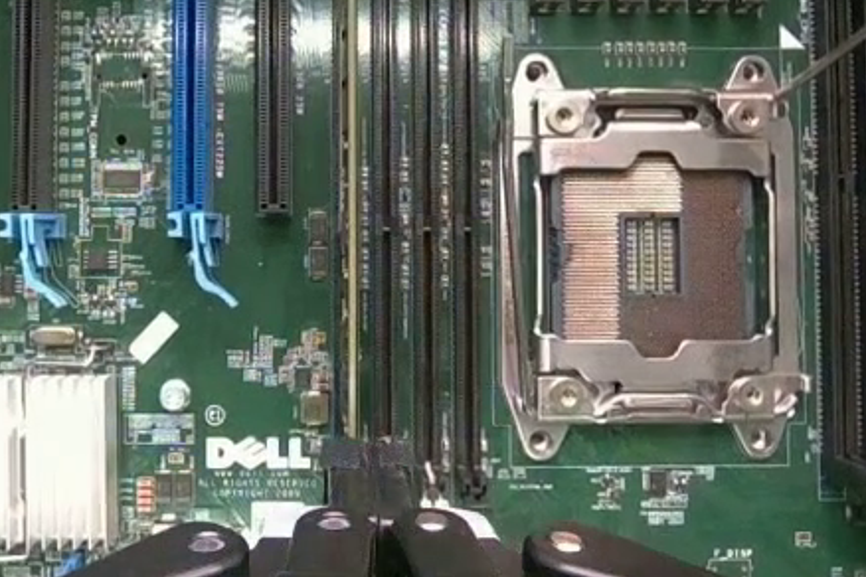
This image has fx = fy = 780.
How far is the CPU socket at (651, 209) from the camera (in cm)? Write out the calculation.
Actual span ≈ 8.3 cm
Edge pixels: (650, 90), (653, 422)
Span in pixels = √((653 − 650)² + (422 − 90)²) = 332 px
Depth = focal length × actual span / span in pixels = 780 × 8.3 / 332 = 19.5 cm
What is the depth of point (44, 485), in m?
0.19
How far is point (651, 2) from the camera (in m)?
0.20
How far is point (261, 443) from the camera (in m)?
0.20
